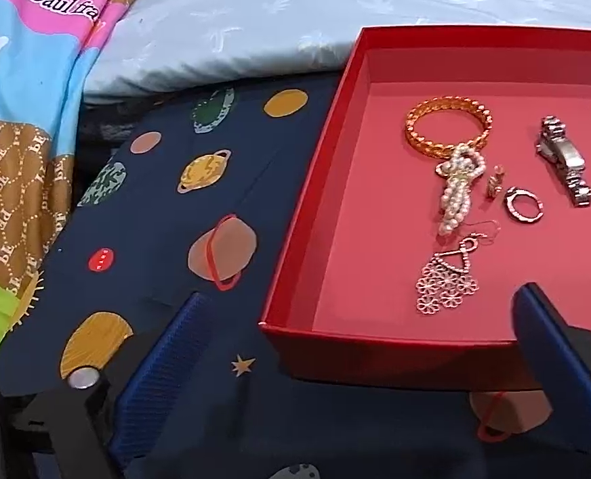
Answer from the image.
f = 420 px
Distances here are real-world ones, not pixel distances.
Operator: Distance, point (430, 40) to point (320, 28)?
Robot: approx. 9.8 cm
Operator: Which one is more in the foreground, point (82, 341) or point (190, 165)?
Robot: point (82, 341)
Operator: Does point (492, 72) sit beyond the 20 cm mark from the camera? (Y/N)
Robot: Y
